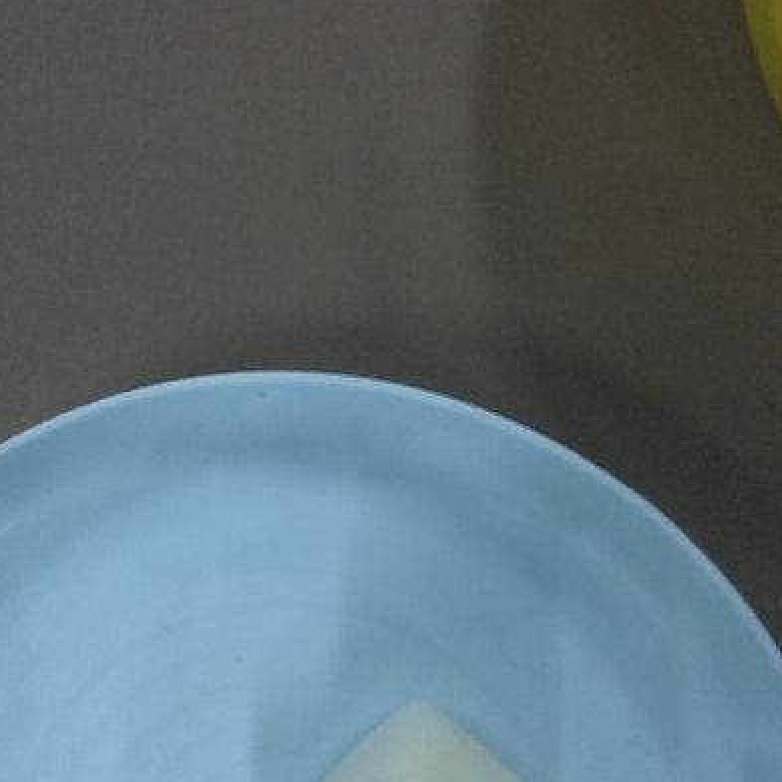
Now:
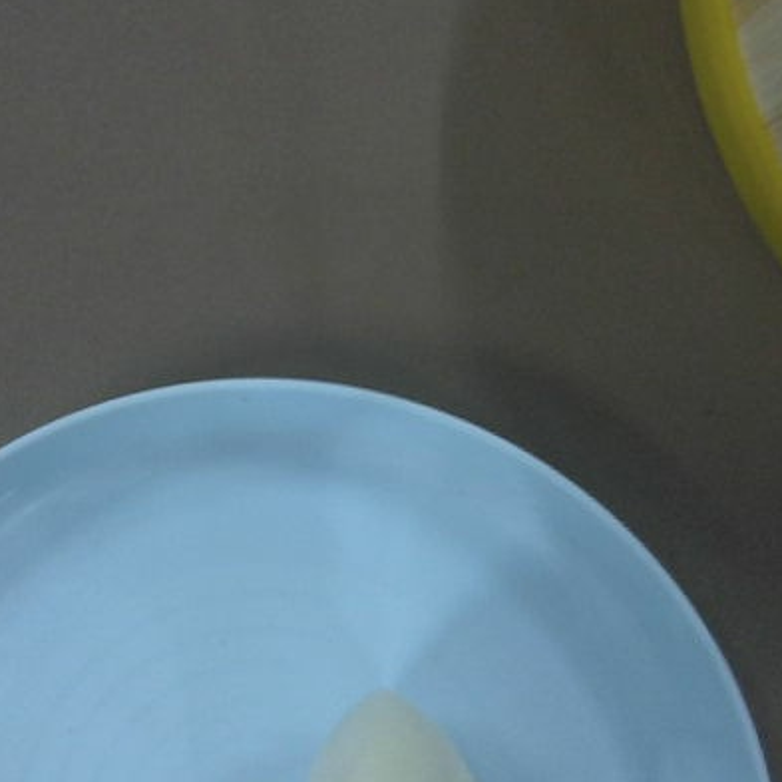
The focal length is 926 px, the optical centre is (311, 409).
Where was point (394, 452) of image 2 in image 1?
[424, 450]
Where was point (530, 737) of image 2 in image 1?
[573, 762]
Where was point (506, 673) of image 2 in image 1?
[547, 692]
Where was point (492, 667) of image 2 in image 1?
[531, 686]
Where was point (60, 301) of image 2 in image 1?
[60, 288]
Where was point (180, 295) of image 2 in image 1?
[189, 280]
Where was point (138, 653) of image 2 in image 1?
[145, 670]
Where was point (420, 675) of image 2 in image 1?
[453, 694]
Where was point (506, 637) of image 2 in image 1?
[547, 653]
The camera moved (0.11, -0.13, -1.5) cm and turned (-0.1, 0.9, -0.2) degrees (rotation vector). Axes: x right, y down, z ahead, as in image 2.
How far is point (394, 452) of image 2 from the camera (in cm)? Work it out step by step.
Match in image 1: (424, 450)
Lens distortion: small
Corrected for the turn = (424, 450) rotated by (0.1, -0.9, 0.2) degrees = (409, 449)
Disparity in x = 409 − 394 = 15 px
Pixels from centre = 409 − 311 = 98 px
Depth = (focal length × move right − pixels from centre × move ahead) / disparity = (926 × 0.11 − 98 × (-1.5)) / 15 = (101.86 − (-147)) / 15 = 248.86 / 15 = 16.6 cm
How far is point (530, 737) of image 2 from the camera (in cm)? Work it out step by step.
Match in image 1: (573, 762)
Lens distortion: small
Corrected for the turn = (573, 762) rotated by (0.1, -0.9, 0.2) degrees = (556, 760)
Disparity in x = 556 − 530 = 26 px
Pixels from centre = 556 − 311 = 245 px
Depth = (focal length × move right − pixels from centre × move ahead) / disparity = (926 × 0.11 − 245 × (-1.5)) / 26 = (101.86 − (-367.5)) / 26 = 469.36 / 26 = 18.1 cm
